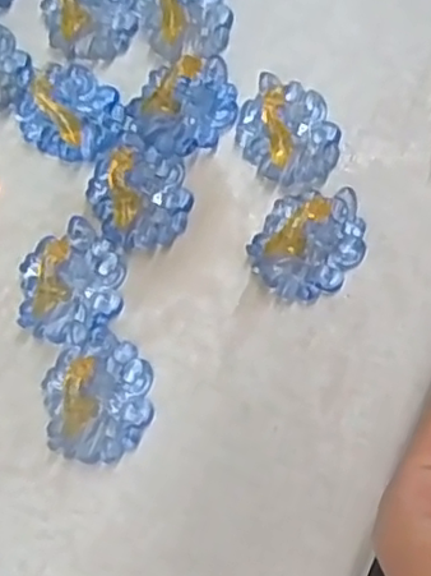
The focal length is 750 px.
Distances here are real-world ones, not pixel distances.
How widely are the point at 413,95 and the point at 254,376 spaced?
0.107 m

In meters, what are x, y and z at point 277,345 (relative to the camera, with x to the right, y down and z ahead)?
(0.018, 0.017, 0.221)

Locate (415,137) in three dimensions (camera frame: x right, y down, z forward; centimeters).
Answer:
(6.4, -4.8, 23.9)

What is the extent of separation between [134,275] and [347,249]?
66 mm

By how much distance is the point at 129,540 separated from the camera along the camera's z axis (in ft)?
0.677

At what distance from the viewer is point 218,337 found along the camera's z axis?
22.3 cm

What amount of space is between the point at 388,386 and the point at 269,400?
3.5 centimetres

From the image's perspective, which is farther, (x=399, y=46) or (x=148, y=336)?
(x=399, y=46)

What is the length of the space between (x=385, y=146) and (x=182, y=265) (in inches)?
2.96

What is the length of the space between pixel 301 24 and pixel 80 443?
0.156 metres

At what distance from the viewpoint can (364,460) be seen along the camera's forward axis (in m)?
0.207

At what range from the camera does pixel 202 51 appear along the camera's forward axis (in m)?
0.249

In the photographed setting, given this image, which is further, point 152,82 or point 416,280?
point 152,82

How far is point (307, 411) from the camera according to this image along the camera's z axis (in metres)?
0.213

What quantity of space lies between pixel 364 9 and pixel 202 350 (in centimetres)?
12.9

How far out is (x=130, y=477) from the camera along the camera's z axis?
0.213 meters

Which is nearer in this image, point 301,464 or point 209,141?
point 301,464

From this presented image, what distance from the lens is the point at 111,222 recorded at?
232 millimetres

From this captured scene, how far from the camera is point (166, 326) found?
0.225 m

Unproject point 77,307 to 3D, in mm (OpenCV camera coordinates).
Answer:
(-41, 6, 225)

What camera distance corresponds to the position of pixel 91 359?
22.0 cm
